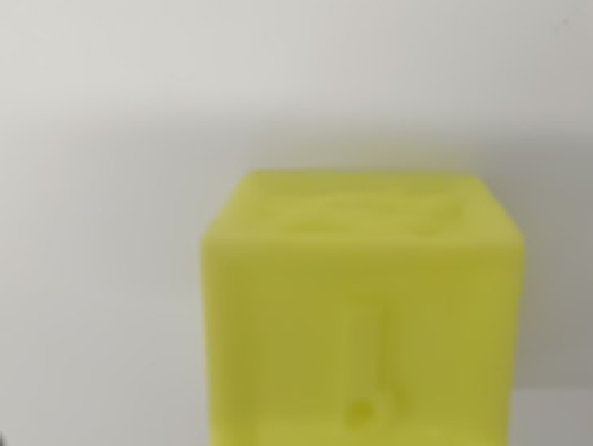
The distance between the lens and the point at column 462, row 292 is 144 millimetres.
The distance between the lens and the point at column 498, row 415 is 152 millimetres.
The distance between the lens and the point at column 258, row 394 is 150 millimetres.
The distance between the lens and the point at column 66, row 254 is 198 millimetres.
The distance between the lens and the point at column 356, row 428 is 152 millimetres.
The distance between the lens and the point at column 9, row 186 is 194 millimetres.
